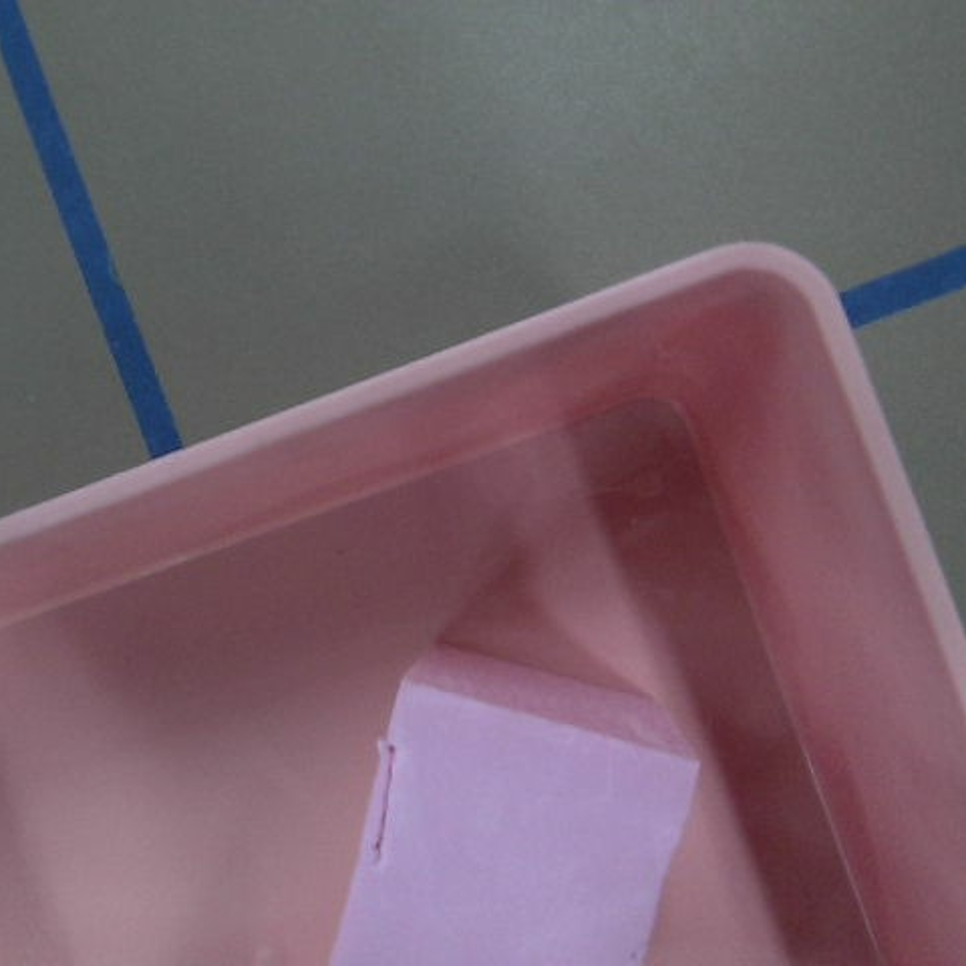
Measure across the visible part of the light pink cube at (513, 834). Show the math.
True size ≈ 5.6 cm
Endpoints: (372, 802), (666, 869)
Apparent size = √((666 - 372)² + (869 - 802)²) = 302 px
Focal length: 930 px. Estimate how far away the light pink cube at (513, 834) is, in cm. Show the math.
Distance = focal length · true size / apparent size = 930 · 5.6 / 302 = 17.2 cm
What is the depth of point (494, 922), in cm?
17.4
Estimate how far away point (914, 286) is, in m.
0.237
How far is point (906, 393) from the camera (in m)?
0.236
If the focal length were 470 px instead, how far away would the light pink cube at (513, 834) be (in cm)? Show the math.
Distance = focal length · true size / apparent size = 470 · 5.6 / 302 = 8.7 cm
